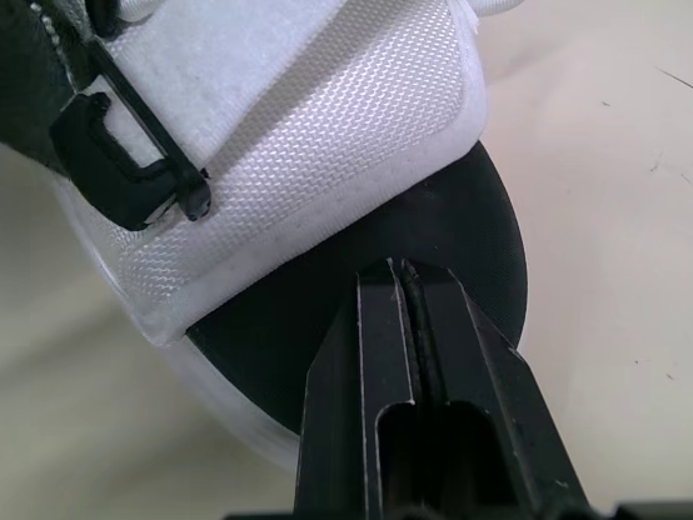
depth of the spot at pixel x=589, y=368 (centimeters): 11.0
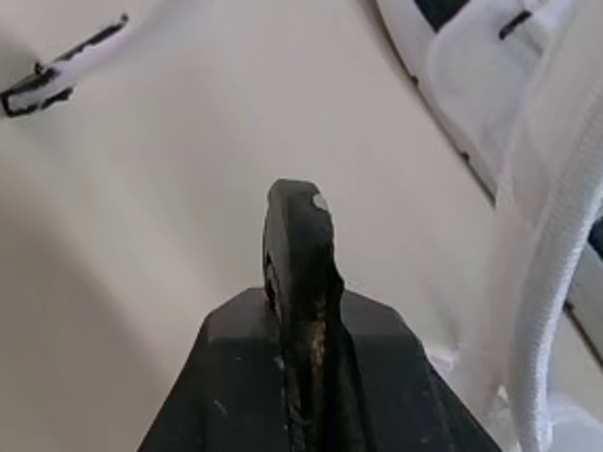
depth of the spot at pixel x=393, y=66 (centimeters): 36.1
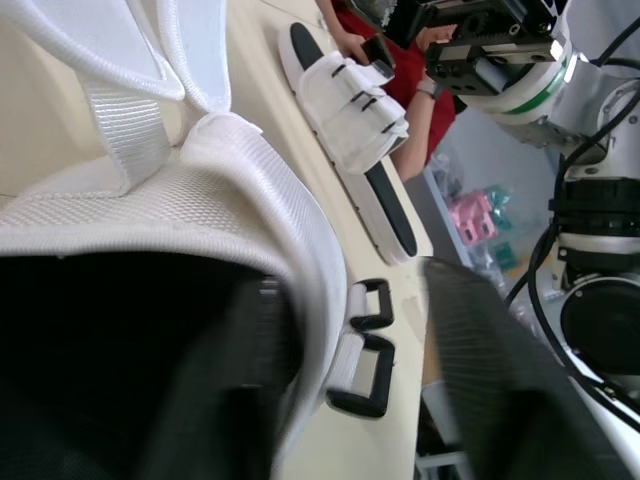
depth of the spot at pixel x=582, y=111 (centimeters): 26.2
